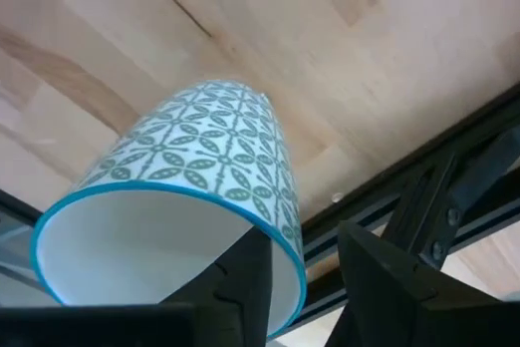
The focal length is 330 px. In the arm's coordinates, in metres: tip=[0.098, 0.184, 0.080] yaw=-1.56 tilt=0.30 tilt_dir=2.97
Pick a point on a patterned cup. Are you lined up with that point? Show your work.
Patterned cup: pixel (189, 189)
Going straight down, the gripper lands at: (310, 111)
Offset right in the picture ≈ -0.034 m
Offset up in the picture ≈ 0.028 m (measured in the arm's xy plane; from this camera angle, the point appears below the landing spot)
Picture right, in the arm's axes = (cos(yaw), sin(yaw)) = (cos(-1.56), sin(-1.56)) = (0.011, -1.000)
Picture up, in the arm's axes = (-sin(yaw), cos(yaw)) = (1.000, 0.011)
Move = offset right × picture right + offset up × picture up = -0.034 × (0.011, -1.000) + 0.028 × (1.000, 0.011) = (0.028, 0.034) m
Goal = tip + move = (0.098, 0.184) + (0.028, 0.034) = (0.126, 0.218) m
Length of the move = √(0.028² + 0.034²) = 0.044 m
Lined up (within 0.02 m)? 0.044 ≥ 0.02, so no
